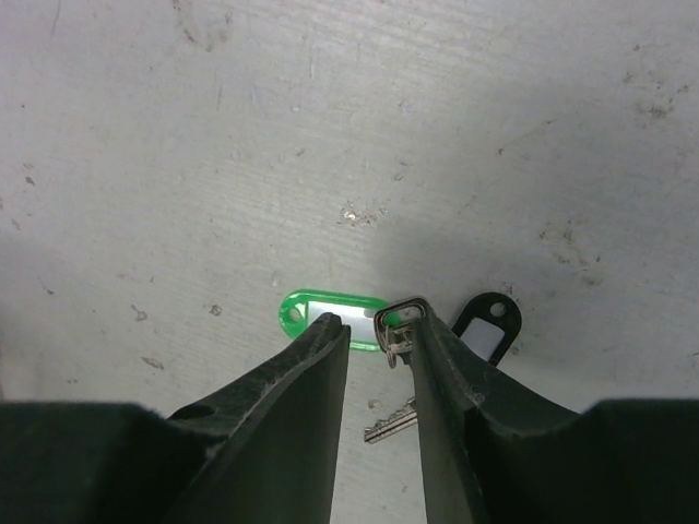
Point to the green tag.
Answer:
(306, 310)

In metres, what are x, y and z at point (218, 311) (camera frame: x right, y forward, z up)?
(-0.055, 0.206, -0.021)

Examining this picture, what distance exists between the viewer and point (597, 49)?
0.142 m

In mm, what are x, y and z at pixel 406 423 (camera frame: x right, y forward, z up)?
(25, 200, -68)

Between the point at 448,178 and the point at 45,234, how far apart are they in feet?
0.572

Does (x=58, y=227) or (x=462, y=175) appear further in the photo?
(x=58, y=227)

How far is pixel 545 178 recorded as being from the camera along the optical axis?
0.157 meters

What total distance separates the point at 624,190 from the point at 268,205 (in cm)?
12.8

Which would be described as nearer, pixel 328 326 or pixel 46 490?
pixel 46 490

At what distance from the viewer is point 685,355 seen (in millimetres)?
164

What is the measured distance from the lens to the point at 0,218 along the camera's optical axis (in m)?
0.218

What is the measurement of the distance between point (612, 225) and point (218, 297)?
15.5 centimetres

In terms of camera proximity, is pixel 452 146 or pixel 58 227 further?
pixel 58 227

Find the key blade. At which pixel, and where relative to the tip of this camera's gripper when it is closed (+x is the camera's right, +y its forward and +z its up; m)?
[391, 421], offset (0.009, 0.053, -0.051)

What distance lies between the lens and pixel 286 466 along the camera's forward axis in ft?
0.223

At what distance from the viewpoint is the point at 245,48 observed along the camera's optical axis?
169 millimetres

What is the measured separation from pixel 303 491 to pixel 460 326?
112 mm

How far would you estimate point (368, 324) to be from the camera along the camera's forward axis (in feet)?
0.623

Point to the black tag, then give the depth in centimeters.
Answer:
(487, 328), 17.7 centimeters

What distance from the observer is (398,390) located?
197 millimetres
